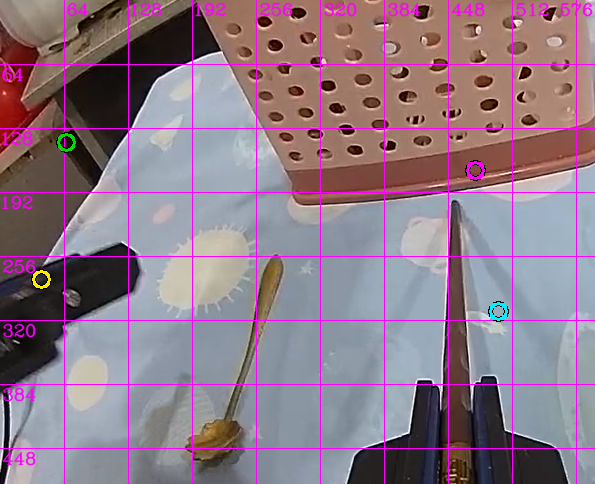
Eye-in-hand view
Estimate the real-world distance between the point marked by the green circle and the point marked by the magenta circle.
61.8 centimeters.
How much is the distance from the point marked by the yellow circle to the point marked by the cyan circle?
18.2 centimeters.
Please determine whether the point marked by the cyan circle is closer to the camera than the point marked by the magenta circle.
Yep.
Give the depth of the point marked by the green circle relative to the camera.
73.0 centimeters.
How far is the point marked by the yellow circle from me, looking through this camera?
15.0 centimeters.
